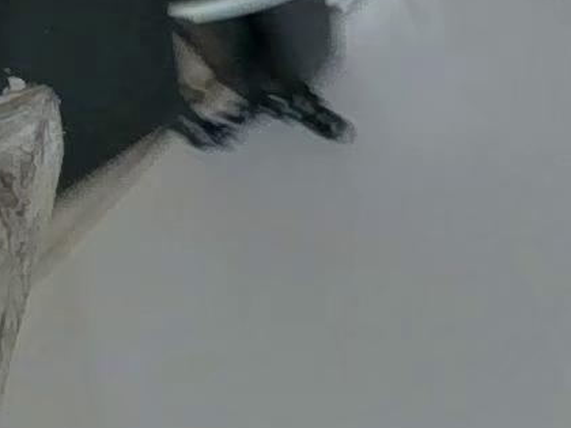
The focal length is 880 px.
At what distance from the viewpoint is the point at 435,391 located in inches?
18.30

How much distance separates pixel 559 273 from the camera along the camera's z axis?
0.47m

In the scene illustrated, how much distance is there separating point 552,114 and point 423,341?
152 millimetres

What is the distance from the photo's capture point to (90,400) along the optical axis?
1.698 ft

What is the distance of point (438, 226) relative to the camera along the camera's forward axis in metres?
0.50

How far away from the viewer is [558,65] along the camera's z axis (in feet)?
1.68

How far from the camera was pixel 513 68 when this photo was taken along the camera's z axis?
0.52 m

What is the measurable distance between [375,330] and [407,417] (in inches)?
1.97

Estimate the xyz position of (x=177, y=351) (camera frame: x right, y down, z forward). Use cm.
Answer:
(-6.1, 7.9, 51.3)

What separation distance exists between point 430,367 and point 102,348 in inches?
7.62

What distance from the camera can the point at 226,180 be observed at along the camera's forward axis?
1.788 feet

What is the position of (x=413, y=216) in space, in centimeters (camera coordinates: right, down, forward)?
(7.5, 0.2, 50.4)

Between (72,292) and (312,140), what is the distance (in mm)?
174

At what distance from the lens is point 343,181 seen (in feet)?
1.72

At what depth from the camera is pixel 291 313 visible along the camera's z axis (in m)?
0.50

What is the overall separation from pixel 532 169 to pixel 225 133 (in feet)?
0.62

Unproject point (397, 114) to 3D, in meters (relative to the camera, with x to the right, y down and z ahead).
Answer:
(0.069, -0.060, 0.531)
